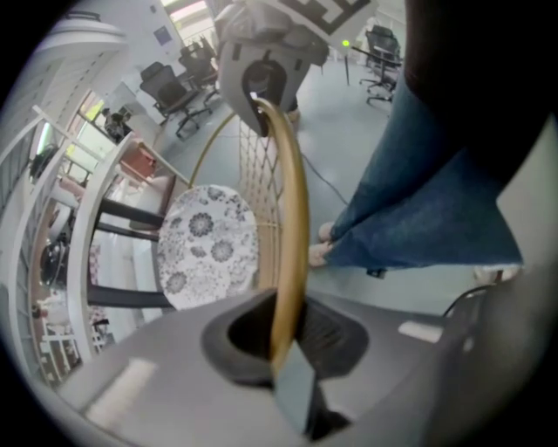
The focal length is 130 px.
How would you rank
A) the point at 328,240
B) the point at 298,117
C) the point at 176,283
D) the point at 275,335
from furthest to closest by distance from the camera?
the point at 298,117
the point at 328,240
the point at 176,283
the point at 275,335

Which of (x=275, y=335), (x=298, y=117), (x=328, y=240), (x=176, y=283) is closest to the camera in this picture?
(x=275, y=335)

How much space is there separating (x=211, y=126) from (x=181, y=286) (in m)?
2.168

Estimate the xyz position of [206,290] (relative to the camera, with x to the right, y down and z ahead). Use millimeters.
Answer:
(-220, 196, 332)

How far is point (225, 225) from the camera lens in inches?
15.47

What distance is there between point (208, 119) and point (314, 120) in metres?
1.719

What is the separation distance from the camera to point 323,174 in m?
0.960

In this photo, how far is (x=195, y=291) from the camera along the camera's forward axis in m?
0.331

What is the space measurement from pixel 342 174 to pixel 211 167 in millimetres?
1297

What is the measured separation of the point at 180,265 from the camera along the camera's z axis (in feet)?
1.201

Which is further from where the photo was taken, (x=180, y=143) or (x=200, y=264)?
(x=180, y=143)

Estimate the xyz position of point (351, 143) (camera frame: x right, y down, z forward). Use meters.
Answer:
(0.635, -0.719, 0.986)

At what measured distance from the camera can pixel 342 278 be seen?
75.3cm

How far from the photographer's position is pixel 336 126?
3.503 ft

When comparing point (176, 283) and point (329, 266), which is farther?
point (329, 266)

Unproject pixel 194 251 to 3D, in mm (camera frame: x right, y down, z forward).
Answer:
(-286, 94, 386)

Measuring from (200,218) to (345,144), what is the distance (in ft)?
4.072

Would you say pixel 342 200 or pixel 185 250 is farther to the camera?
pixel 342 200

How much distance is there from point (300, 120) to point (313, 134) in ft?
0.857

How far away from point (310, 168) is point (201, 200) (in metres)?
0.866

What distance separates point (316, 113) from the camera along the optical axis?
3.809 feet

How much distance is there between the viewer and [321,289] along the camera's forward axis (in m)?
0.760

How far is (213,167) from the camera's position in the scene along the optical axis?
1259 millimetres
